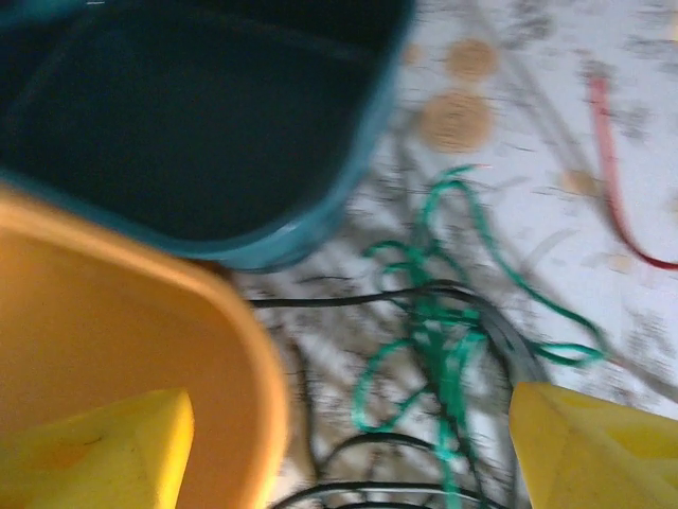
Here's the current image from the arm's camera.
[request] Which way, right or left, should you tell someone standing behind the camera and facing the same way to turn so the orange bin at (x=109, y=320) is straight ahead?
[reply] left
[request] Would turning the camera right swing it toward or away from the teal bin at (x=206, y=127)?
[reply] away from
